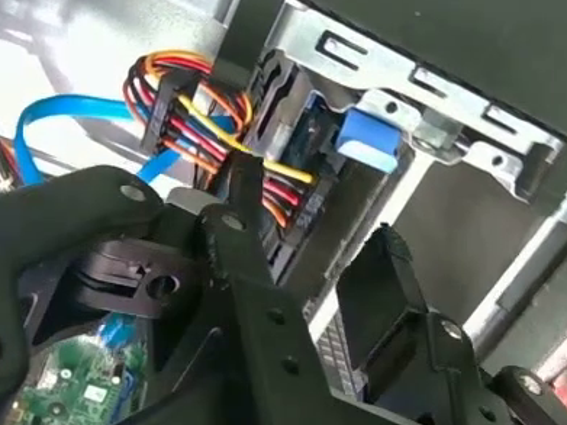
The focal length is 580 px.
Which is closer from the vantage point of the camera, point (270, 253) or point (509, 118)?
point (509, 118)

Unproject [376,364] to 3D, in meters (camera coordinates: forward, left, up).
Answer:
(0.127, -0.021, -0.034)

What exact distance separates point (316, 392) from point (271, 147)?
0.101m

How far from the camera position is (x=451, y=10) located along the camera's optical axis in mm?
131

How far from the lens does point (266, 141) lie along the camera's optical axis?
169mm

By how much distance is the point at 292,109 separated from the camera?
16.7cm

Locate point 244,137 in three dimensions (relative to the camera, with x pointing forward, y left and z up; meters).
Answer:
(0.166, 0.011, 0.021)

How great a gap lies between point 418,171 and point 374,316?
53 millimetres

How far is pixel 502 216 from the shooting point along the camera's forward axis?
20.8cm

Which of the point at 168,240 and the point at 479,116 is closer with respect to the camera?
the point at 168,240

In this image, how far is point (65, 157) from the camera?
1.039 ft

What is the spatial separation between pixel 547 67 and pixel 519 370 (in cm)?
7.1

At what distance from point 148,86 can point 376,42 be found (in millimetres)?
67

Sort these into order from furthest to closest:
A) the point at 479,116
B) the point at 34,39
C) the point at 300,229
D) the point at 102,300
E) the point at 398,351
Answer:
the point at 34,39, the point at 300,229, the point at 479,116, the point at 398,351, the point at 102,300

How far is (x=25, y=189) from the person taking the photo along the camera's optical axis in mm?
92

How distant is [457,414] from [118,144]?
265mm

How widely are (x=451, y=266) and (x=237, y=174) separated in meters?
0.124

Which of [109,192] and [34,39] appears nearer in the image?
[109,192]

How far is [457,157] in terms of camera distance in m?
0.163

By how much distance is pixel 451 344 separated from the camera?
4.52 inches

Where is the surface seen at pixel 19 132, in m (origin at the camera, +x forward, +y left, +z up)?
(0.162, 0.074, 0.022)

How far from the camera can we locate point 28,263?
0.256 ft

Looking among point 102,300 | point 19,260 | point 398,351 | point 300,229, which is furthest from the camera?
point 300,229
